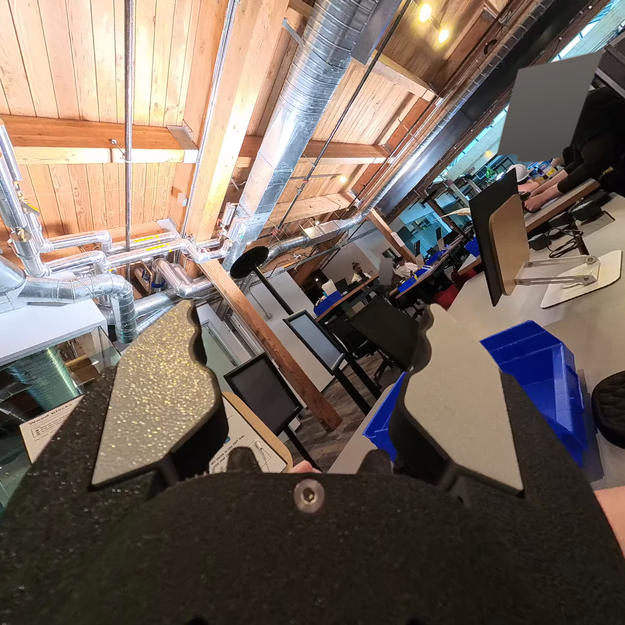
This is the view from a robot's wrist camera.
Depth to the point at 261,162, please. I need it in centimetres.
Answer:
272
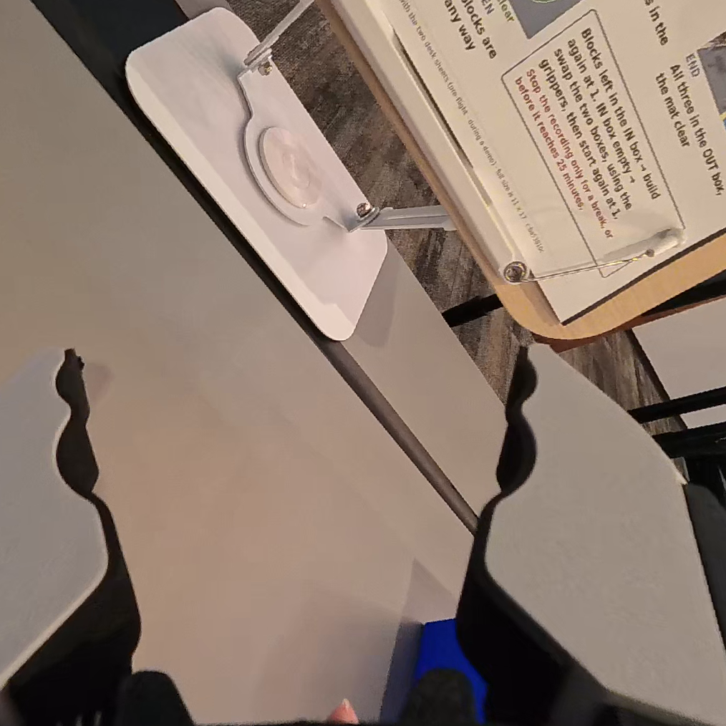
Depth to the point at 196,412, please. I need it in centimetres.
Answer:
29
